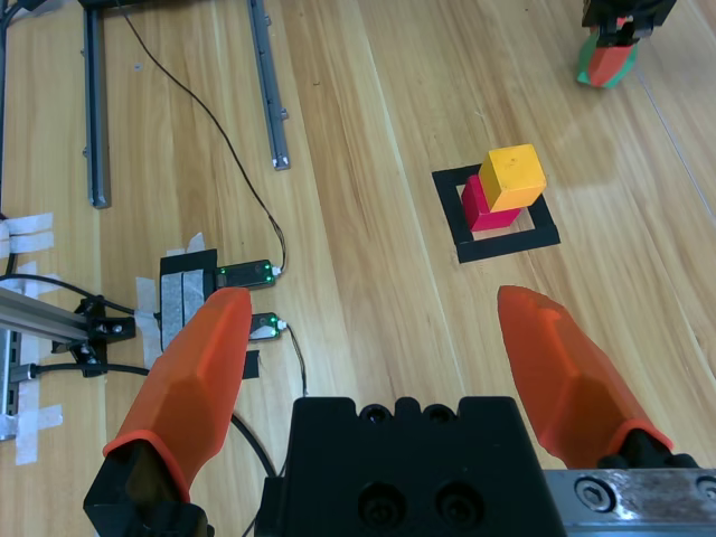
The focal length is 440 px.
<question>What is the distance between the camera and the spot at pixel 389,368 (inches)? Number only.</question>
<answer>15.5</answer>
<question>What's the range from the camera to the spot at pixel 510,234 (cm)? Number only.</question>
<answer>42.9</answer>
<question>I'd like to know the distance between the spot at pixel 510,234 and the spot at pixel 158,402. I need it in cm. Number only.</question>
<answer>39.3</answer>
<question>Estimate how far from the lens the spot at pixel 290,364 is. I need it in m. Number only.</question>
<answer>0.396</answer>
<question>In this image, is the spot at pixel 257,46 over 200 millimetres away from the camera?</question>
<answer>yes</answer>
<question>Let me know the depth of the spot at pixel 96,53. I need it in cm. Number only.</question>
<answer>49.6</answer>
